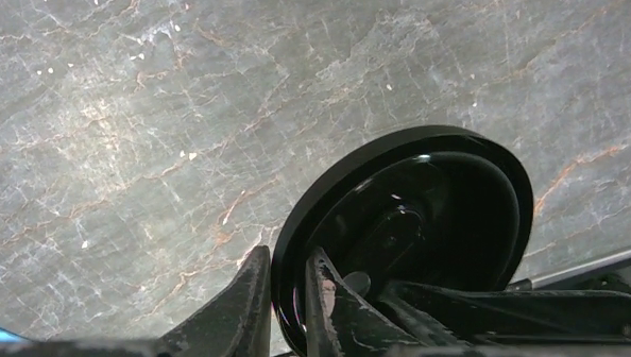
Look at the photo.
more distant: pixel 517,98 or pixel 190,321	pixel 517,98
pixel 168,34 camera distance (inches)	12.5
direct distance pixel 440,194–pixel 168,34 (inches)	9.6
